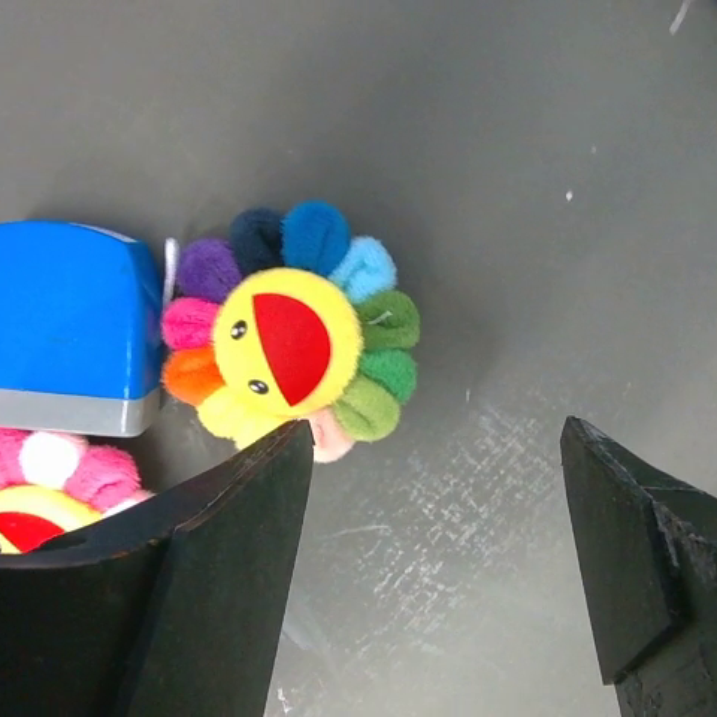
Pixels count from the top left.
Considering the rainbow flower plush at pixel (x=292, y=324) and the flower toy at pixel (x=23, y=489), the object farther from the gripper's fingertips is the flower toy.
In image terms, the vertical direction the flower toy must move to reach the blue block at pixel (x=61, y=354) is up.
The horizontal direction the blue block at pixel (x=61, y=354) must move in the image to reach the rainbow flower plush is right.
